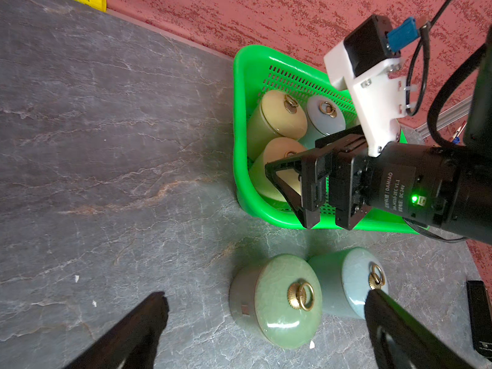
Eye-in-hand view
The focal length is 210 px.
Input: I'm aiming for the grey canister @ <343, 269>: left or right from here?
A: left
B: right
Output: B
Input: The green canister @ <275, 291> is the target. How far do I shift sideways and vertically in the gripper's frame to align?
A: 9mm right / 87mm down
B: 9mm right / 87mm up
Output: A
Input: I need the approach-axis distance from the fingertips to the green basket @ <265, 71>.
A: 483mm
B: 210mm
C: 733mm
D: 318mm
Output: D
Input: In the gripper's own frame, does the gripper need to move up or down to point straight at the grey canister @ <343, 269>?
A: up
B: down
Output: B
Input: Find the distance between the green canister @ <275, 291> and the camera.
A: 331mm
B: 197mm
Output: B
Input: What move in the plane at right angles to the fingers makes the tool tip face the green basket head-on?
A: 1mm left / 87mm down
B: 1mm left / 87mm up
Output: B
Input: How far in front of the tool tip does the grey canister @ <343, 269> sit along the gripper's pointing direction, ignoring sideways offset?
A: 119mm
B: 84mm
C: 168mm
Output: A
